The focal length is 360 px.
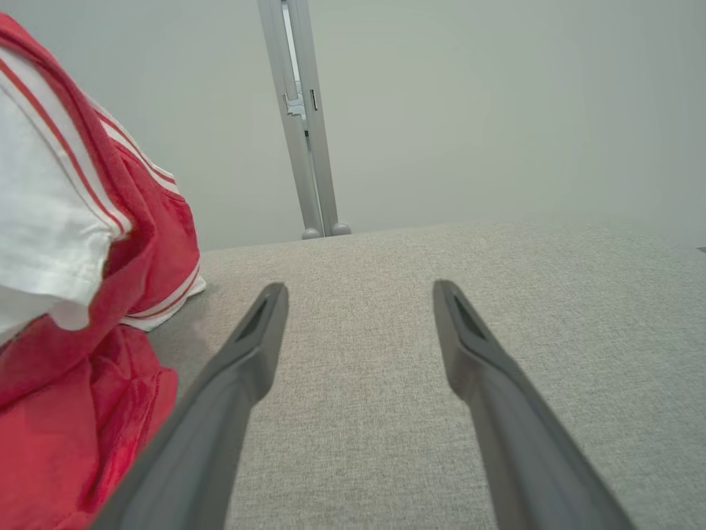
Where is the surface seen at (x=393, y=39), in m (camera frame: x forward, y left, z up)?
(0.609, -0.069, 0.381)

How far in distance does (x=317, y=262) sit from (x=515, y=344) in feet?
0.683

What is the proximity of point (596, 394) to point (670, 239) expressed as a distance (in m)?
0.257

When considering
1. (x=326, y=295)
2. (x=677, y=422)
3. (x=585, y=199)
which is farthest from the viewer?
(x=585, y=199)

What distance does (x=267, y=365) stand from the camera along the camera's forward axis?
85 millimetres

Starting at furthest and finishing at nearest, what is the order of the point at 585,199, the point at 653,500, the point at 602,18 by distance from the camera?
the point at 585,199 → the point at 602,18 → the point at 653,500

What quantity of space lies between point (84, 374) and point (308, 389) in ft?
0.436

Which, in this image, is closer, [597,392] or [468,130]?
[597,392]

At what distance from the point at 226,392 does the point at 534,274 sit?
31.6cm

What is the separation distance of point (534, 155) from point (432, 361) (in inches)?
24.71

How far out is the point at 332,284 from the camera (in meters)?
0.339

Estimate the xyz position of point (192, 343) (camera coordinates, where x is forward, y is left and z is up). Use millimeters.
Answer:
(284, 127, -62)

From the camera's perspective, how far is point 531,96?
664 mm

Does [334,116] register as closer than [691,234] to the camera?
Yes

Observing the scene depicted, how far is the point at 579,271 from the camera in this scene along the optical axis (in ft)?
1.064

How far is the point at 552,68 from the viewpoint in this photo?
0.640 metres

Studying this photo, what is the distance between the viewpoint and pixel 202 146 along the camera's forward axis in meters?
0.677

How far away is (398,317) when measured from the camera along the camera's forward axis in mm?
289

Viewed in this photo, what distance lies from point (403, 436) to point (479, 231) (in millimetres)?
273

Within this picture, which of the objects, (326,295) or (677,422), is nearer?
(677,422)

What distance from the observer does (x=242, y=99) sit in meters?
0.640

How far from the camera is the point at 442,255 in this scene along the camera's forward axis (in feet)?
1.213

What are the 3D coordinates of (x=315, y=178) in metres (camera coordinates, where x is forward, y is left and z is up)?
(0.727, 0.075, 0.173)
